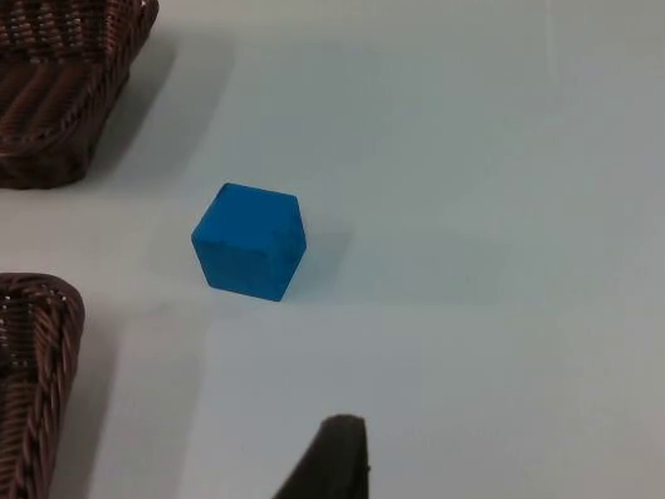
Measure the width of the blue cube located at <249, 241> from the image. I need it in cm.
roughly 7.4cm

